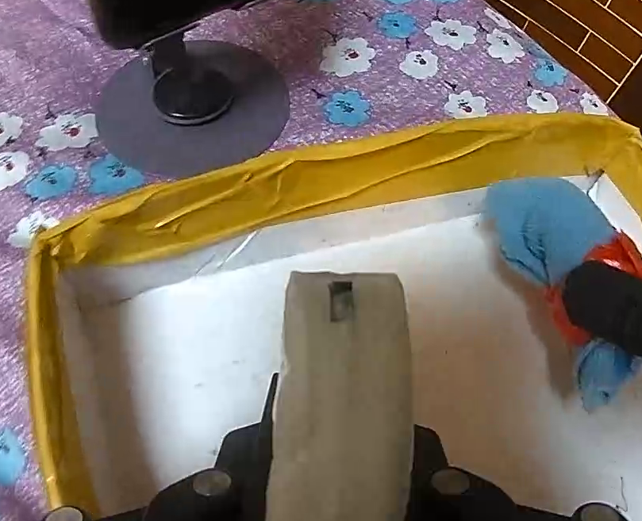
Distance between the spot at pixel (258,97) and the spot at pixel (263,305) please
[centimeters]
9.6 centimetres.
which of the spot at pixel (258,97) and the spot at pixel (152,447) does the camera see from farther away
The spot at pixel (258,97).
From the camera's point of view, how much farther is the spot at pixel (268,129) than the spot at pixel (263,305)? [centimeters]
3.9 centimetres.
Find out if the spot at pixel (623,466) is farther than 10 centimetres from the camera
Yep.
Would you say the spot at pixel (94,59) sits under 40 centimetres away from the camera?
Yep.
